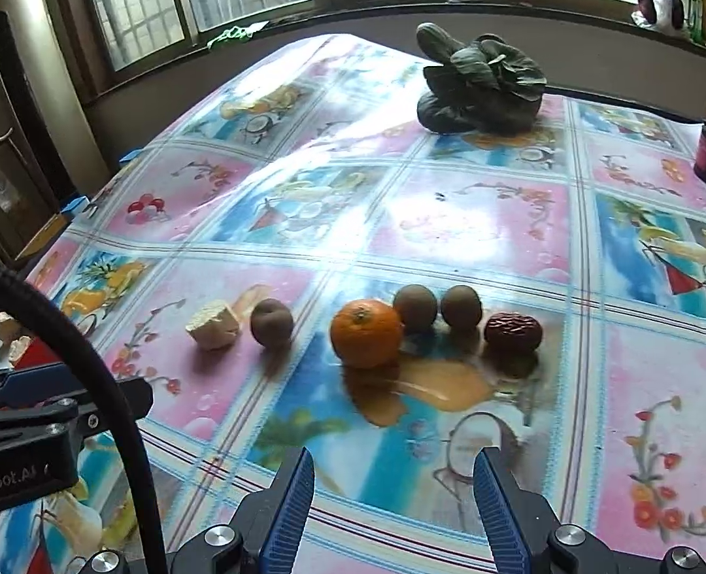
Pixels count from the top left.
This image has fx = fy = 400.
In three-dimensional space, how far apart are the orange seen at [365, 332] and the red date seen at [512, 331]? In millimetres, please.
Roughly 67 millimetres.
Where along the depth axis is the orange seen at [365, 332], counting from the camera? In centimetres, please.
17.5 centimetres, roughly.
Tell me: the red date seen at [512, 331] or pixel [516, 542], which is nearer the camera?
Pixel [516, 542], by the look of it.
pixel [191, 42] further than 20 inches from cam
yes
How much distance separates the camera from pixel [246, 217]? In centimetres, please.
Approximately 32.8 centimetres.
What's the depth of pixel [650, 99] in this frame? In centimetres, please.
Estimated at 89.0 centimetres.
